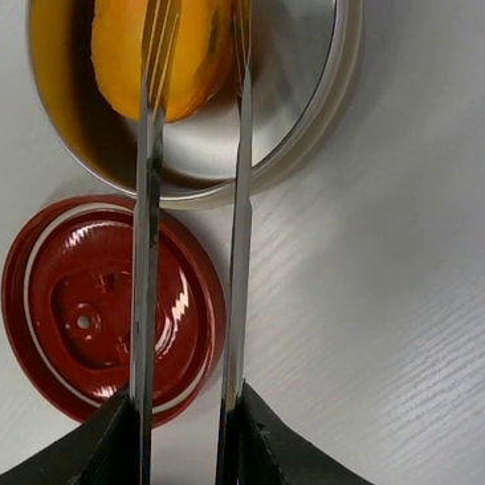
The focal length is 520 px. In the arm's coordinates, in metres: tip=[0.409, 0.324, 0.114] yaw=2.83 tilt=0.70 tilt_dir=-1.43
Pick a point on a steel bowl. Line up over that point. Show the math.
Steel bowl: at (308, 37)
Going straight down, the gripper lands at: (260, 315)
Offset right in the image: about 0.016 m
Offset up in the image: about 0.111 m
Image right, in the arm's axes = (cos(yaw), sin(yaw)) = (cos(2.83), sin(2.83)) = (-0.952, 0.307)
Image up, in the arm's axes = (-sin(yaw), cos(yaw)) = (-0.307, -0.952)
Move = offset right * image right + offset up * image up = 0.016 * (-0.952, 0.307) + 0.111 * (-0.307, -0.952) = (-0.049, -0.101) m
New position = tip + move = (0.409, 0.324) + (-0.049, -0.101) = (0.360, 0.223) m
Distance to move = sqrt((-0.049)^2 + (-0.101)^2) = 0.112 m
Lined up before moving (within 0.02 m)? 0.112 >= 0.02, so no
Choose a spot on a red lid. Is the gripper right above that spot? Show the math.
Red lid: at (69, 263)
Going straight down, the gripper lands at: (260, 315)
Offset right in the image: about -0.097 m
Offset up in the image: about 0.019 m
Image right, in the arm's axes = (cos(yaw), sin(yaw)) = (cos(2.83), sin(2.83)) = (-0.952, 0.307)
Image up, in the arm's axes = (-sin(yaw), cos(yaw)) = (-0.307, -0.952)
Move = offset right * image right + offset up * image up = -0.097 * (-0.952, 0.307) + 0.019 * (-0.307, -0.952) = (0.087, -0.048) m
New position = tip + move = (0.409, 0.324) + (0.087, -0.048) = (0.496, 0.276) m
Distance to move = sqrt(0.087^2 + (-0.048)^2) = 0.099 m
Lined up (within 0.02 m)? 0.099 >= 0.02, so no
